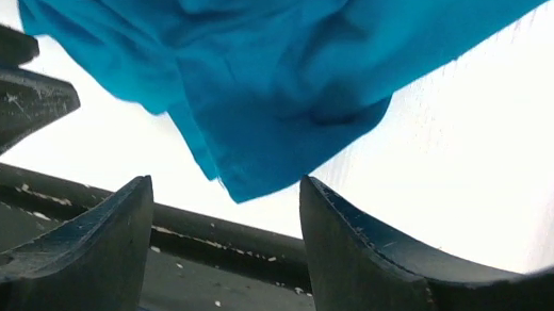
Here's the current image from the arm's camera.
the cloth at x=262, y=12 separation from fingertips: 3.4 in
